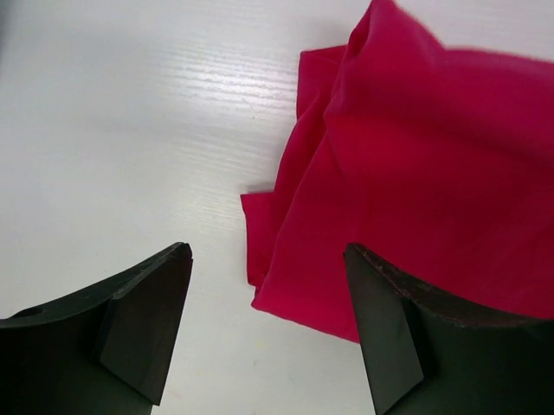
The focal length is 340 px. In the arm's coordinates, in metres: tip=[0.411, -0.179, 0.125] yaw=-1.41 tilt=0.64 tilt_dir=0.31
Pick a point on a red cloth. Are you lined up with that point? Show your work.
Red cloth: pixel (418, 157)
Spot straight below the gripper: (285, 201)
Gap right in the picture ≈ 0.082 m
Gap up in the picture ≈ 0.033 m
Picture right, in the arm's axes = (cos(yaw), sin(yaw)) = (cos(-1.41), sin(-1.41)) = (0.160, -0.987)
Picture up, in the arm's axes = (-sin(yaw), cos(yaw)) = (0.987, 0.160)
Move = gap right · picture right + gap up · picture up = 0.082 · (0.160, -0.987) + 0.033 · (0.987, 0.160) = (0.046, -0.076) m
Target = tip + move = (0.411, -0.179) + (0.046, -0.076) = (0.457, -0.255) m
Distance to move = √(0.046² + (-0.076)²) = 0.089 m
Lined up (within 0.02 m)? 0.089 ≥ 0.02, so no
